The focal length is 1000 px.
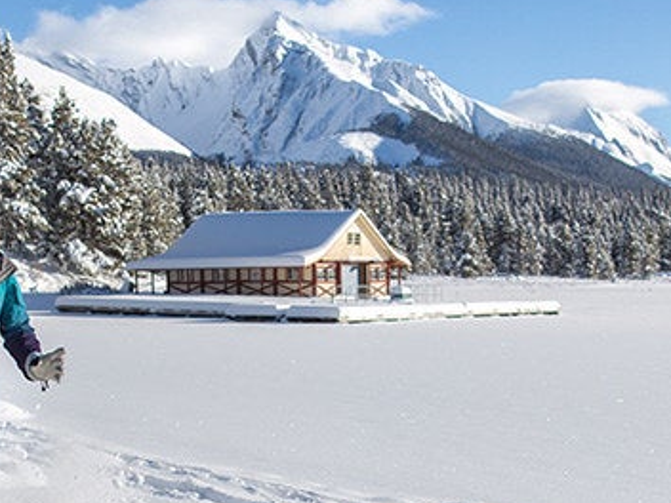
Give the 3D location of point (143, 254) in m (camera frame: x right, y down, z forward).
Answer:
(-10.71, 0.27, 55.92)

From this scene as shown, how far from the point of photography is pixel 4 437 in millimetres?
7791

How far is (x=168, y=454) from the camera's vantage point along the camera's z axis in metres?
7.70

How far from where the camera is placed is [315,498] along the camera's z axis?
6082 mm

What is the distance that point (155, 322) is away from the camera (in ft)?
107

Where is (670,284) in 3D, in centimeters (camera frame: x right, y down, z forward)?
(2632, 291, 8102)

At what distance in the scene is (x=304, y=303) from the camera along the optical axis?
109 feet

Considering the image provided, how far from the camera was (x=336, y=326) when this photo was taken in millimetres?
30893

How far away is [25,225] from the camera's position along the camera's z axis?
4917 centimetres

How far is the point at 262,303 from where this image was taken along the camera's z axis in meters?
34.6

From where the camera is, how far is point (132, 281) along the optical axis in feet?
177

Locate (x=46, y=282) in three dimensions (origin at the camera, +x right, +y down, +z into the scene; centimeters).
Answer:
(-1482, 168, 5096)
